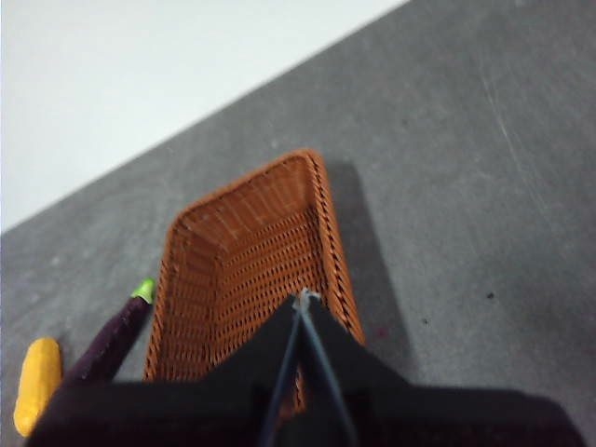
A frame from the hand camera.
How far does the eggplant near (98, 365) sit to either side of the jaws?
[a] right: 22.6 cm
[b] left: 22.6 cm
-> b
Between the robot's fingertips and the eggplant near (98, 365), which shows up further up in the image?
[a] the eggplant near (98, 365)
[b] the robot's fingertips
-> b
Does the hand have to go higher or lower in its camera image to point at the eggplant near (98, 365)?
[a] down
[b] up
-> a
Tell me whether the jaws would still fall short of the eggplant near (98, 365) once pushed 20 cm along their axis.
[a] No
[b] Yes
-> b
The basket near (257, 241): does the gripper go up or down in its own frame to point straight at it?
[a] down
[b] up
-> a
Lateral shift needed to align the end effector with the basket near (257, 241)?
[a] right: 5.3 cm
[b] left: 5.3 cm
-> b
